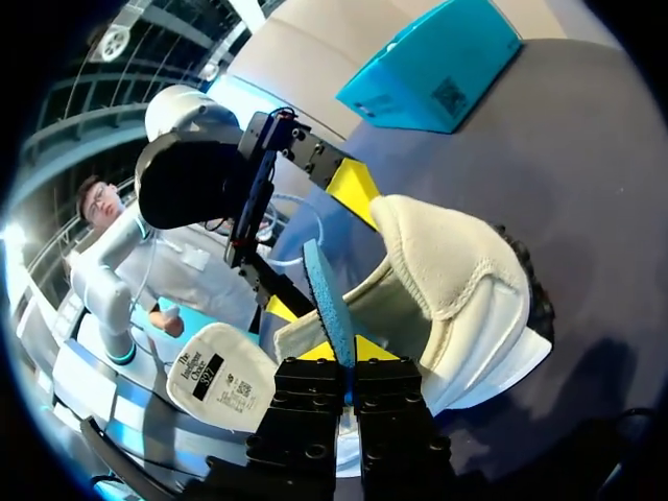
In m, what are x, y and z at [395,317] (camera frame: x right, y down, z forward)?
(0.030, 0.040, 0.139)

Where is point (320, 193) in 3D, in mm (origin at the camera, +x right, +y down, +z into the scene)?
(-86, -195, 661)

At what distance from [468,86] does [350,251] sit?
0.315m

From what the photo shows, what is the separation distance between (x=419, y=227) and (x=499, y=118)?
248mm

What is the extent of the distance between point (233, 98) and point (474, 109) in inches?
76.49

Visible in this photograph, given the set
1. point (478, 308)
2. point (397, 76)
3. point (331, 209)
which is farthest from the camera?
point (331, 209)

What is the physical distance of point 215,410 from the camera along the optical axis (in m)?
0.093

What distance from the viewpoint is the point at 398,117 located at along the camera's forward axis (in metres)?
0.332

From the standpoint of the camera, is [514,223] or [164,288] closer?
[514,223]

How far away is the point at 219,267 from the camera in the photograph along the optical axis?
0.772m

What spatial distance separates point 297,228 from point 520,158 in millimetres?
658

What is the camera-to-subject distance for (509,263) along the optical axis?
67mm

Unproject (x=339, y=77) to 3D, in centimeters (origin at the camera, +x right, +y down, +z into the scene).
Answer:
(-7.5, -149.6, 139.1)

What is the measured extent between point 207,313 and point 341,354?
2.812ft

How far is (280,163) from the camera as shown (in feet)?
5.711

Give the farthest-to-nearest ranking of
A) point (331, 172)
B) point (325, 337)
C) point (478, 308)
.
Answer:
1. point (325, 337)
2. point (331, 172)
3. point (478, 308)

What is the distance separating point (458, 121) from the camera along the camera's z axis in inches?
9.19

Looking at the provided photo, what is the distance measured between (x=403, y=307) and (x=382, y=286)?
2.4 centimetres

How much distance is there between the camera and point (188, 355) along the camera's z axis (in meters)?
0.098

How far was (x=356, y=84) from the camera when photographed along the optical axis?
291mm

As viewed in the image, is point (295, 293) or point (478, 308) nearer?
point (478, 308)

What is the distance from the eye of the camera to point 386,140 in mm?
422

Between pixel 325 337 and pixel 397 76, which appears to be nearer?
pixel 325 337
